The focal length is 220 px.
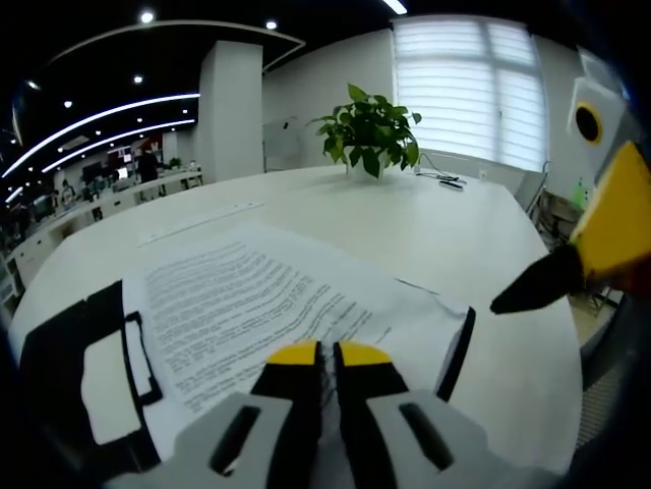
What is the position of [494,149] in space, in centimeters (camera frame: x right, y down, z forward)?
(163.4, -92.2, 145.4)

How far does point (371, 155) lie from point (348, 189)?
6.13 inches

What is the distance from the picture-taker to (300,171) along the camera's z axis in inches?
41.44

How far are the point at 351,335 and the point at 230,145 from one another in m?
2.817

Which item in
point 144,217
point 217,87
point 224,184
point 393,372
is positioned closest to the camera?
point 393,372

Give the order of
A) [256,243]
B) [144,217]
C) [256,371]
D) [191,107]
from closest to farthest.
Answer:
[256,371], [256,243], [144,217], [191,107]

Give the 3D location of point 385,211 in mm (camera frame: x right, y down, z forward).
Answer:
(111, -63, 399)

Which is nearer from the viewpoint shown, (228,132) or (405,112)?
(405,112)

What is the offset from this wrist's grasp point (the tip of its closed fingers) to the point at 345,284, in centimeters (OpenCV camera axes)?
(1.1, -2.5, 5.8)

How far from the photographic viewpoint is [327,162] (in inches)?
111.73

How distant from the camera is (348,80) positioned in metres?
2.207

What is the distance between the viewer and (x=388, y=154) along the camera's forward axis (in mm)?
724

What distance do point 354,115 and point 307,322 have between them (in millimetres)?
757

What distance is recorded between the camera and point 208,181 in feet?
8.095

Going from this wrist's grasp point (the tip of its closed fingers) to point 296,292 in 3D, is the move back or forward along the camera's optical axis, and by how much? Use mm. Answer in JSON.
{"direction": "forward", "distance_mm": 50}

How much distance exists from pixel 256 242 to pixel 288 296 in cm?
11.6

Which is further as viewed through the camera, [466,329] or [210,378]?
[466,329]

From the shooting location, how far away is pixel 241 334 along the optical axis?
123mm

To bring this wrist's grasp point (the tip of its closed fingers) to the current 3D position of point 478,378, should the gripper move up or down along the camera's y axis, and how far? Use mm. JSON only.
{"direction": "down", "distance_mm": 27}

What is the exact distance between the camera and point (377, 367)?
2.92 inches

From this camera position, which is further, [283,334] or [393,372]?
[283,334]

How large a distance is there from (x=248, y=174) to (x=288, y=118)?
1109mm

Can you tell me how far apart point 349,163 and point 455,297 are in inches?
24.29

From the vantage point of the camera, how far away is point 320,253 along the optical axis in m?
0.225

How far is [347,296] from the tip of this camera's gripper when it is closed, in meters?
0.049

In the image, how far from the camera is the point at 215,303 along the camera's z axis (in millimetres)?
149

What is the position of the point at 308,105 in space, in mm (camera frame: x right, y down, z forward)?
(-280, -2087, 2741)
